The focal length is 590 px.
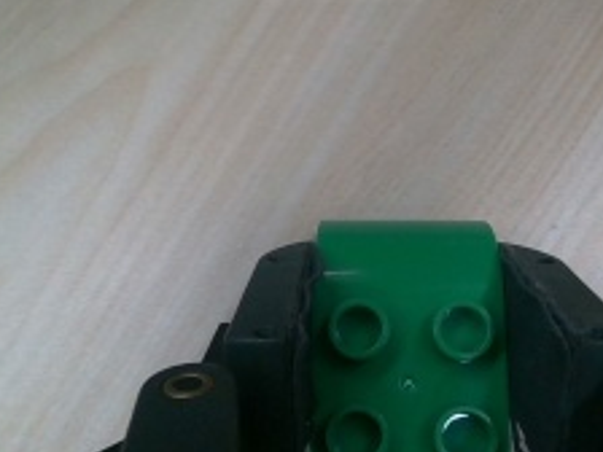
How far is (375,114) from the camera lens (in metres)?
0.13

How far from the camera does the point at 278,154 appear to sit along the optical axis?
0.429 ft

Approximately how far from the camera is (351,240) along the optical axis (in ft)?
0.30

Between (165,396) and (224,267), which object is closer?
(165,396)

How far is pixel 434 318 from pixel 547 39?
81mm

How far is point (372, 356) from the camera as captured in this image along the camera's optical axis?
0.270ft

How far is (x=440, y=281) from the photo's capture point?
0.282 feet

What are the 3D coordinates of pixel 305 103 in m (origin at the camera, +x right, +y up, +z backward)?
(0.001, 0.027, -0.133)

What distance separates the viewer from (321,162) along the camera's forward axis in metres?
0.13

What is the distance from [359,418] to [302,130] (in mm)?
70

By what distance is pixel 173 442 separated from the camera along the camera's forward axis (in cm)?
6.1

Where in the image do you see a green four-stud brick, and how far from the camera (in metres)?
(407, 359), 0.083 metres

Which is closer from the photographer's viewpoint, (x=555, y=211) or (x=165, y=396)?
(x=165, y=396)

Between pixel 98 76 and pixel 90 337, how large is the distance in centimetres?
6.1

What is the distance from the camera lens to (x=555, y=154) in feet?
0.40

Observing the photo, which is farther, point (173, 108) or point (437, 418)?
point (173, 108)

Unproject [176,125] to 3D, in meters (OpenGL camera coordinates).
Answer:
(-0.028, 0.023, -0.137)

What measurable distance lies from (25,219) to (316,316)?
82mm
